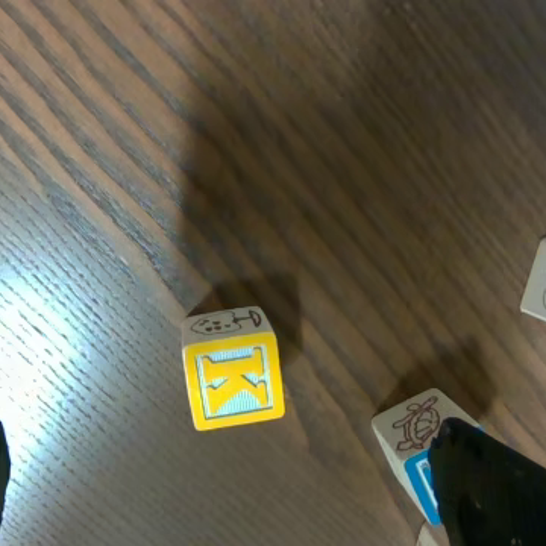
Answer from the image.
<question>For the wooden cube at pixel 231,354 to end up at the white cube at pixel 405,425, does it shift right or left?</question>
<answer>right</answer>
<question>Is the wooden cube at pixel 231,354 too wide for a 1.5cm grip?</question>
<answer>Yes.</answer>
